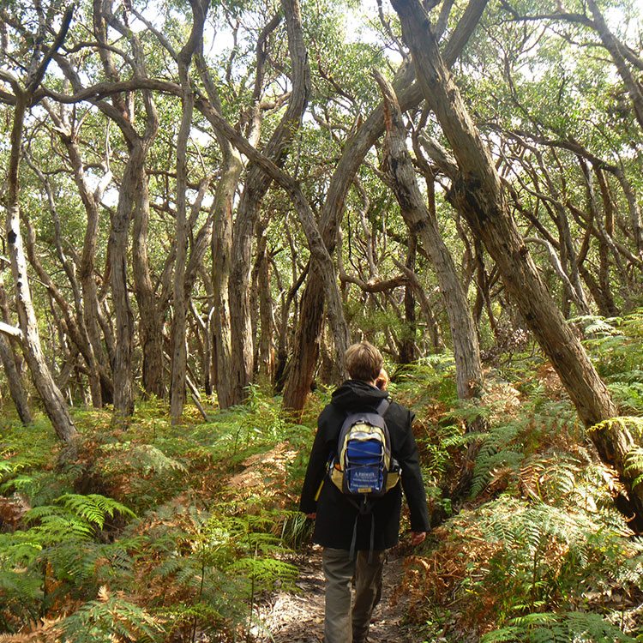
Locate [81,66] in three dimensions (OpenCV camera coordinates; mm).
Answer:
(-6023, -6388, 15211)

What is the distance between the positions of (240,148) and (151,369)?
21.7ft

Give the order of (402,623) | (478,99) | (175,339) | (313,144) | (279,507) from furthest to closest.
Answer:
(478,99) → (313,144) → (175,339) → (279,507) → (402,623)

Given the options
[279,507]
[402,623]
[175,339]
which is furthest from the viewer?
[175,339]

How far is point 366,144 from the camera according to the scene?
8344mm

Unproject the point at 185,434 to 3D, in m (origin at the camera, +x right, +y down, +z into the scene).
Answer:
(-1.77, 1.47, 7.91)

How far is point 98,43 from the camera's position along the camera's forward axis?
9828 millimetres

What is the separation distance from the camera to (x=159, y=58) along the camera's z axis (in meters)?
14.4

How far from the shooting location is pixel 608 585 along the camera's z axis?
3.52 metres

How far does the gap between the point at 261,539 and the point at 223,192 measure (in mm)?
6851

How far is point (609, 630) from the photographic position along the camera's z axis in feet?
9.46

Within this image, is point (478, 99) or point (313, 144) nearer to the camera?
point (313, 144)

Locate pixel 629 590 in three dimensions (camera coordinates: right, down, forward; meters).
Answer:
(1.87, 1.63, 3.68)

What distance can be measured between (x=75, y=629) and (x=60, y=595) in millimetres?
920

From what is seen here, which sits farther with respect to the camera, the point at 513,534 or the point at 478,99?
the point at 478,99

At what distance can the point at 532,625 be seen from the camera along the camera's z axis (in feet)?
10.9

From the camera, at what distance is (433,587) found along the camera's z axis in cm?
445

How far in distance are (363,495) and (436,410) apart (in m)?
3.84

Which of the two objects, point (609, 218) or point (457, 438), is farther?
point (609, 218)

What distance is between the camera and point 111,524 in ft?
20.1

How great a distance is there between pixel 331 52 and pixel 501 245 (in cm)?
1104

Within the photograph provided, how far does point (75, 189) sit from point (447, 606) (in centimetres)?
2137

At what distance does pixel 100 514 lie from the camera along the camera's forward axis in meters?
4.58
